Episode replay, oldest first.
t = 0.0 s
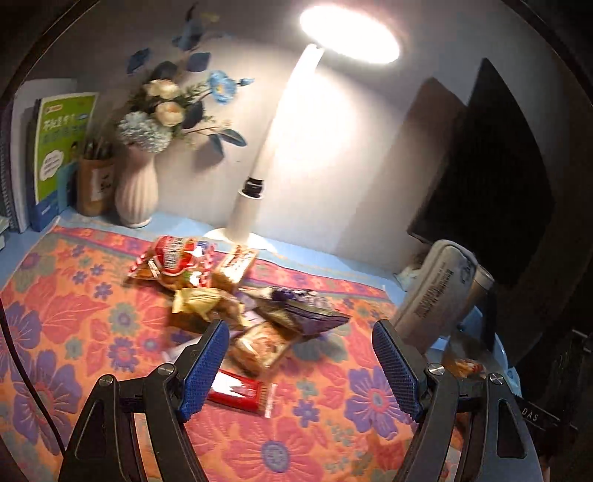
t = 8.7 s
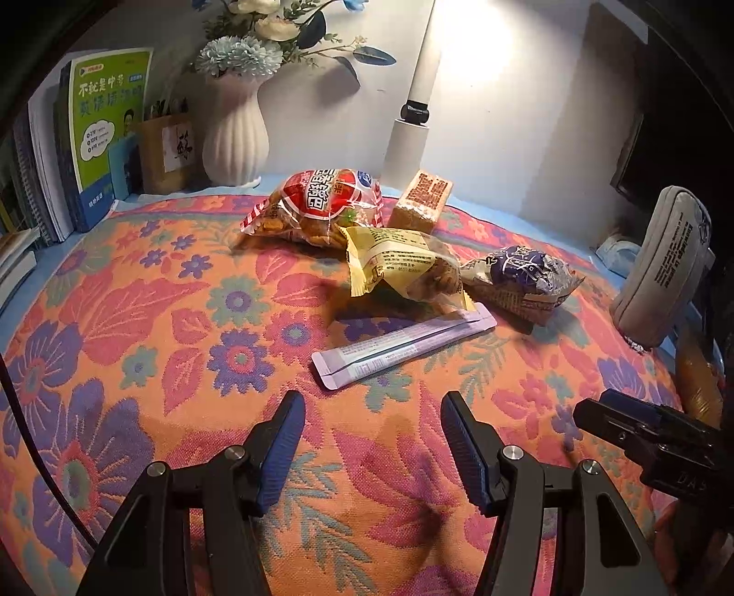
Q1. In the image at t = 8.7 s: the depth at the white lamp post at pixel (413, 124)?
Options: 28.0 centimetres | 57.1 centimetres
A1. 28.0 centimetres

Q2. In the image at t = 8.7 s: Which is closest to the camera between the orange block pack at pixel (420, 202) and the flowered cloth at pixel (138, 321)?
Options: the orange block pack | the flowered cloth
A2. the flowered cloth

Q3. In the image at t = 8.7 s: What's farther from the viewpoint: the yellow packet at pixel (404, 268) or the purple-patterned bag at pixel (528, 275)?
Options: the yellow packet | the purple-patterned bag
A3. the purple-patterned bag

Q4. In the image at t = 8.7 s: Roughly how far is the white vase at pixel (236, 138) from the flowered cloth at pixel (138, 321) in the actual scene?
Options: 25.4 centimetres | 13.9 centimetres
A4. 25.4 centimetres

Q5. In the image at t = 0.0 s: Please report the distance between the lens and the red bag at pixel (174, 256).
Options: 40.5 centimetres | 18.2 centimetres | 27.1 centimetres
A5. 27.1 centimetres

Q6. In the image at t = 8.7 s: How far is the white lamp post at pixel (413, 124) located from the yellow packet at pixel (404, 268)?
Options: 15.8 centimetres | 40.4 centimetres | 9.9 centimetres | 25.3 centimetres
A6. 25.3 centimetres

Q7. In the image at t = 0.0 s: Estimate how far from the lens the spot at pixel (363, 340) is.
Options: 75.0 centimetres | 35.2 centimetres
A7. 35.2 centimetres

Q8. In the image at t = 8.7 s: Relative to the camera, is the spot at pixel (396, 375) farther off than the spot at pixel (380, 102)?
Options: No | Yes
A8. No

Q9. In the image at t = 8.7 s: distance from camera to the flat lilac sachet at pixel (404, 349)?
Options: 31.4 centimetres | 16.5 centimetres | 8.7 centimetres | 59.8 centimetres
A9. 16.5 centimetres

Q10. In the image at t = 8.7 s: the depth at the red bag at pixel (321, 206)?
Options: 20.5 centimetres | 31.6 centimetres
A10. 20.5 centimetres

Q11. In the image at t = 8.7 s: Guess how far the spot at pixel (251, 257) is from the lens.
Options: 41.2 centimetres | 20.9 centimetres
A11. 20.9 centimetres

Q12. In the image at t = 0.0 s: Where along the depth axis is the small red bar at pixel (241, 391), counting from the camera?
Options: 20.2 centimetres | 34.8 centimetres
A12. 20.2 centimetres

